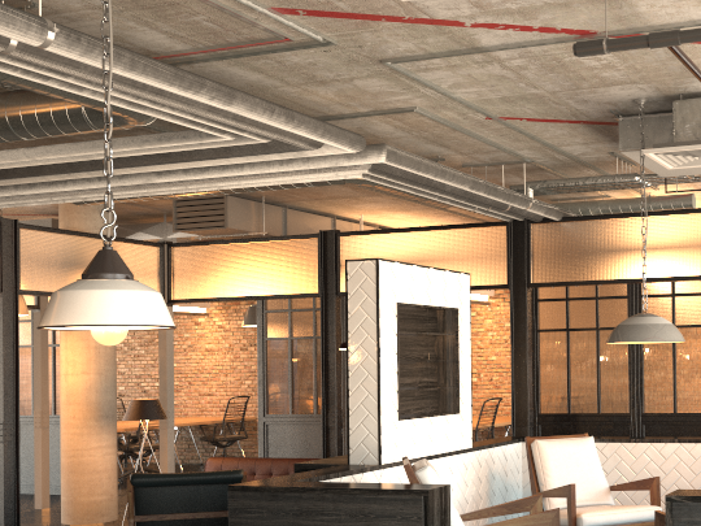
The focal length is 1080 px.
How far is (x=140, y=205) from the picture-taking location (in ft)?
38.2

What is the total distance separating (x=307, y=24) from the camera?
5.50 m

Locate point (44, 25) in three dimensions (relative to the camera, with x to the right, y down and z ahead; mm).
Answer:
(-1128, -899, 4583)

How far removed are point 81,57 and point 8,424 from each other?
5.86 m

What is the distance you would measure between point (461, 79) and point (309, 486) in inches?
98.1

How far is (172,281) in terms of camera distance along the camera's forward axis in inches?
458

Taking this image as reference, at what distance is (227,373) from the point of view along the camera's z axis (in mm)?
17153

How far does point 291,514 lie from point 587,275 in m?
4.48

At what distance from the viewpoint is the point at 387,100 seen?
6969 mm

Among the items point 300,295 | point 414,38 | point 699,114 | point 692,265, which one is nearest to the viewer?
point 414,38

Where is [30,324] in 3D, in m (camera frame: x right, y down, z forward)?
(-3.70, 0.77, 14.04)

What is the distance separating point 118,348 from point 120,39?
42.2 ft

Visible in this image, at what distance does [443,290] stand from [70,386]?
477 cm

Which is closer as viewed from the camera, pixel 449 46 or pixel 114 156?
pixel 449 46

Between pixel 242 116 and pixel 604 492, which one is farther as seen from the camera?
pixel 604 492

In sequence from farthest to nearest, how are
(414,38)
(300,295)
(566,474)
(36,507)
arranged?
(36,507)
(300,295)
(566,474)
(414,38)

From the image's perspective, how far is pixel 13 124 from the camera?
21.6 ft

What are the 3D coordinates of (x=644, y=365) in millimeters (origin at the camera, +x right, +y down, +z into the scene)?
(2795, 967, 9993)

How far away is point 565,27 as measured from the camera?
17.6 feet

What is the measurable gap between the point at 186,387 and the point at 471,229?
871 cm

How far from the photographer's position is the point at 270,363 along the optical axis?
40.1ft

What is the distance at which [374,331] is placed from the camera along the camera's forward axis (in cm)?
686

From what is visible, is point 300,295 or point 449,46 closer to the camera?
point 449,46
